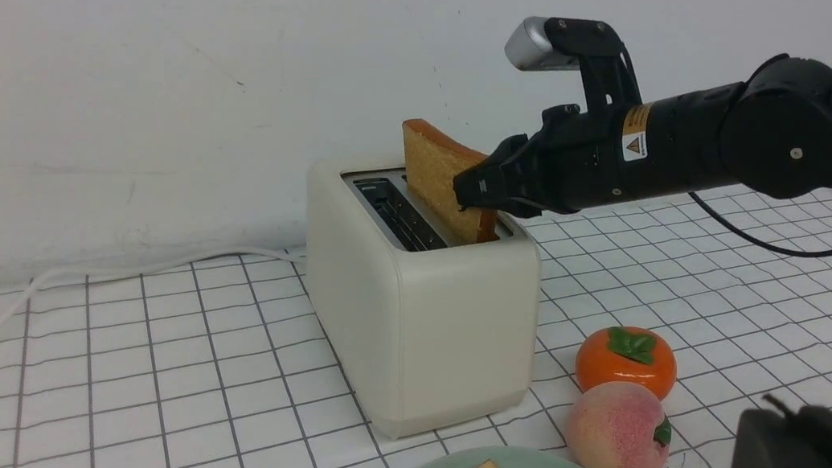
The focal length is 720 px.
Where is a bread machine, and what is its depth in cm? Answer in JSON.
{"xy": [424, 301], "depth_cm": 47.8}
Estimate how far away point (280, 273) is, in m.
0.74
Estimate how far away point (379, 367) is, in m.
0.50
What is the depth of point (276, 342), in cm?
63.6
